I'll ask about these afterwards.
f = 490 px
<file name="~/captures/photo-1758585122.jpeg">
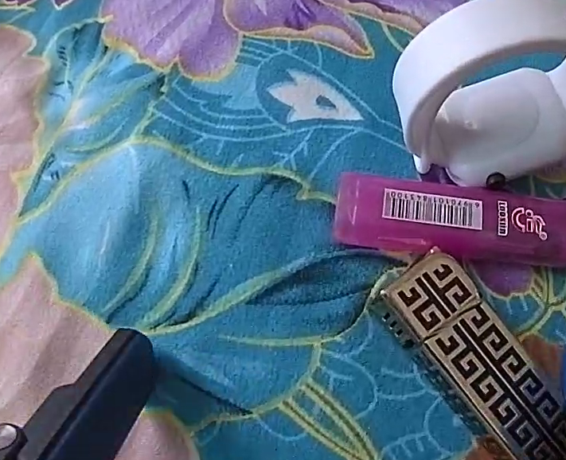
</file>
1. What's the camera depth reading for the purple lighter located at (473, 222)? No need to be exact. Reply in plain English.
Roughly 12 centimetres from the viewpoint.
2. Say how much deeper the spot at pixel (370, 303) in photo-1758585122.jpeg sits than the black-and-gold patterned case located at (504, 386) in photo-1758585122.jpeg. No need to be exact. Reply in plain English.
Roughly 2 centimetres farther from the camera.
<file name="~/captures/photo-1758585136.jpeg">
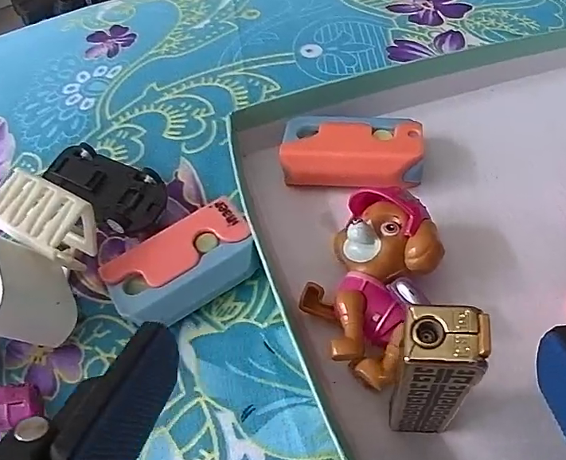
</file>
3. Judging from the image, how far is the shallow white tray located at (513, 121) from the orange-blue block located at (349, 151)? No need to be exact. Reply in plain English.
It comes to 11 centimetres.
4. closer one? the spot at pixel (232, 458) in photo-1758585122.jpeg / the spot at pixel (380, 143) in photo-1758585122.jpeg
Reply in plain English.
The spot at pixel (232, 458) in photo-1758585122.jpeg.
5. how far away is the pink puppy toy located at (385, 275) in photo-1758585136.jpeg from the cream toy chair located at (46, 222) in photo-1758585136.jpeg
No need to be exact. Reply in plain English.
That's roughly 15 centimetres.
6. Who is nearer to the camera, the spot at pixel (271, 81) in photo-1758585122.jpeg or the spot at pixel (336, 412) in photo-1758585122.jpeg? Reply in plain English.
The spot at pixel (336, 412) in photo-1758585122.jpeg.
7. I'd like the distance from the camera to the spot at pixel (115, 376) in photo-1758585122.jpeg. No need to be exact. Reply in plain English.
Roughly 10 centimetres from the viewpoint.
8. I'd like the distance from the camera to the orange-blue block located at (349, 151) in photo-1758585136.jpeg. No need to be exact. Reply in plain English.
Approximately 23 centimetres.
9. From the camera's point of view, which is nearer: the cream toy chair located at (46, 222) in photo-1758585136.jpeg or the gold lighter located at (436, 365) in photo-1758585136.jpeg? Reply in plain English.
That would be the gold lighter.
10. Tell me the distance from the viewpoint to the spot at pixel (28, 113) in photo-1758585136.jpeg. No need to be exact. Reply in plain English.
31 centimetres from the camera.
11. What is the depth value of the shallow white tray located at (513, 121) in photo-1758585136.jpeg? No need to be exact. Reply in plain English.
25 centimetres from the camera.
